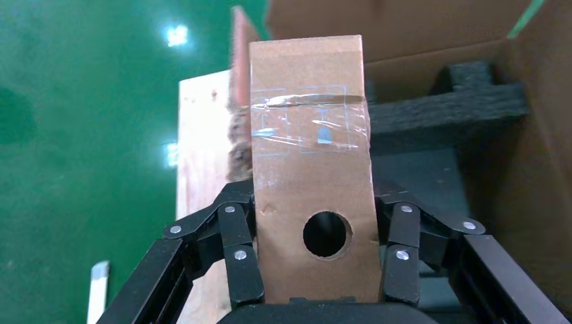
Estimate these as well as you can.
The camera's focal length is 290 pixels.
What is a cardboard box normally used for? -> Packing, storing or shipping items
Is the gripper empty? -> No, it isn't
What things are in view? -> Gripper, cardboard boxes, dark padding, green floor, white strip
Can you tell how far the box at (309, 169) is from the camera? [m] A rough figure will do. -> Approx. 0.13m.
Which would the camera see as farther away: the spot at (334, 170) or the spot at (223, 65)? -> The spot at (223, 65).
